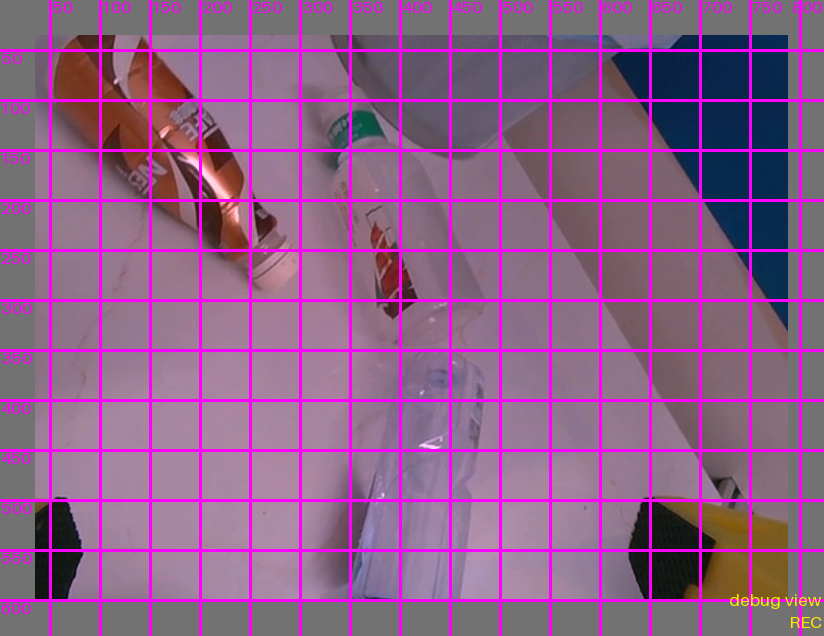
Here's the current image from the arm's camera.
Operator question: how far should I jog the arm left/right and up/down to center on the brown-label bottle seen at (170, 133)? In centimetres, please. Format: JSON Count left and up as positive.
{"left_cm": 9.1, "up_cm": 3.2}

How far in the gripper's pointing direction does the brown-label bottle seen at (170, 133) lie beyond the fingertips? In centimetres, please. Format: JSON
{"result_cm": 23.2}

